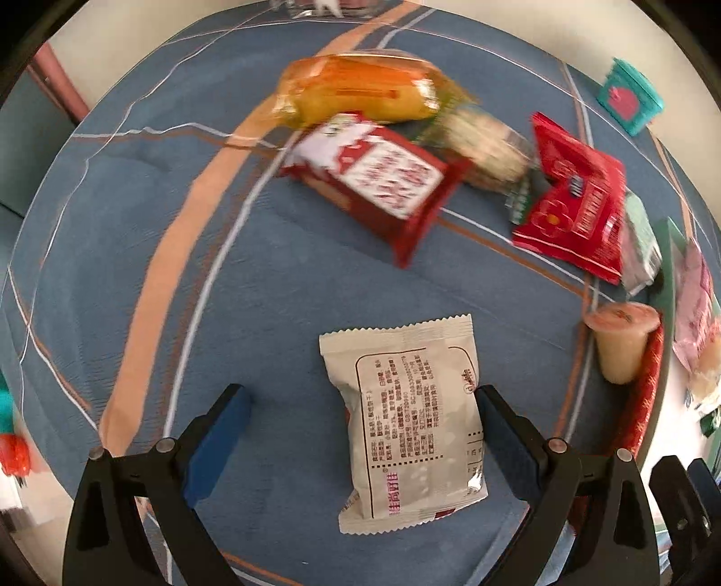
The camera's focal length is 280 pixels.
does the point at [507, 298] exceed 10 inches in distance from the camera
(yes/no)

No

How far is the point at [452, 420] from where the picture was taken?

4 inches

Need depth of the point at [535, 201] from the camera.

4 inches

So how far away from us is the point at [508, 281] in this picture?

5 inches

